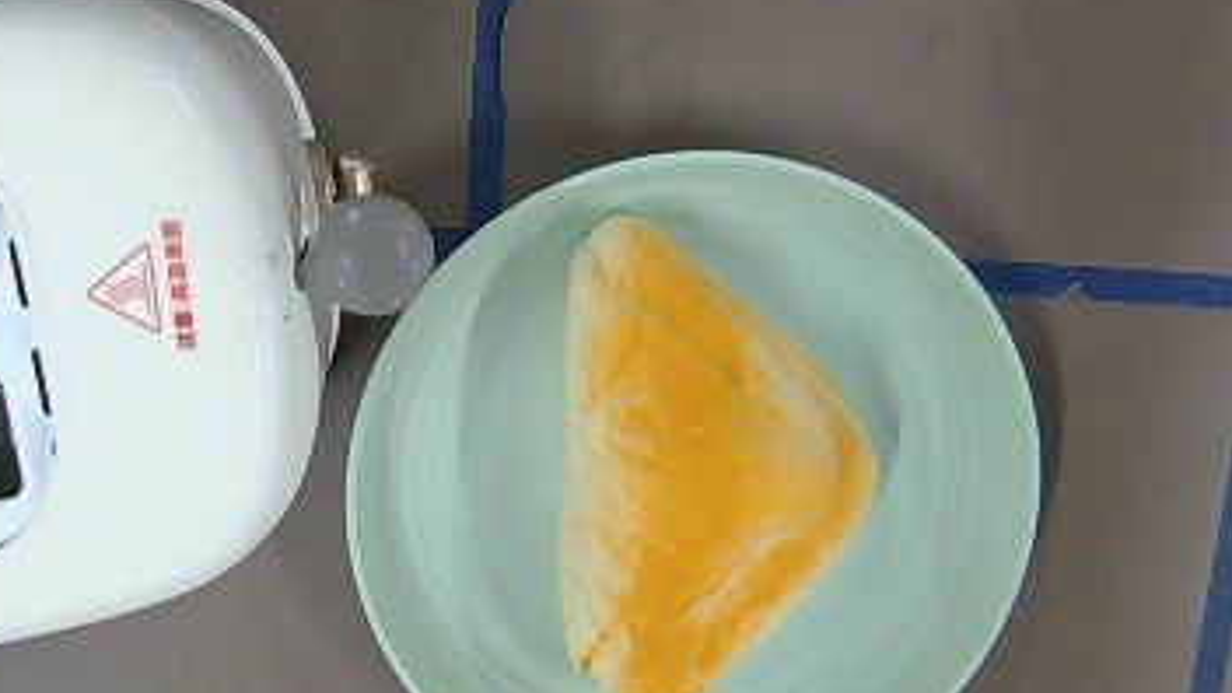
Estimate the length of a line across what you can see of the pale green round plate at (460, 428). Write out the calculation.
Real size ≈ 19.9 cm
Edges: (348, 486), (1037, 486)
Size in the image = 1037 - 348 = 689 px
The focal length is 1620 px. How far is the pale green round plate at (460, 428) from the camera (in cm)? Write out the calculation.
Depth = focal length × real size / size in the image = 1620 × 19.9 / 689 = 46.8 cm
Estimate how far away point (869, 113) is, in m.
0.467
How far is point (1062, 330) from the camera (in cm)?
48.1
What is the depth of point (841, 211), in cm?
45.6
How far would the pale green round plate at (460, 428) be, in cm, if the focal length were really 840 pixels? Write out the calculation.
Depth = focal length × real size / size in the image = 840 × 19.9 / 689 = 24.3 cm
